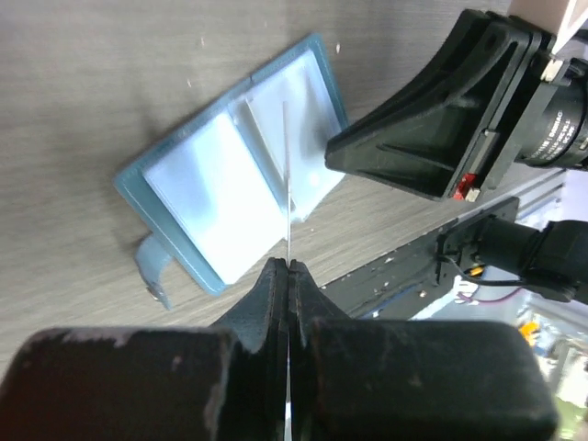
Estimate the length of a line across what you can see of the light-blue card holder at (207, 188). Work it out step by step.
Real span ≈ 17.3 cm
Edges: (135, 257), (342, 105)
Span in the image = √((342 - 135)² + (257 - 105)²) = 257 px
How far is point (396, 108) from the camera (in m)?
0.23
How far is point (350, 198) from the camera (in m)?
0.31
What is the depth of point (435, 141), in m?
0.22
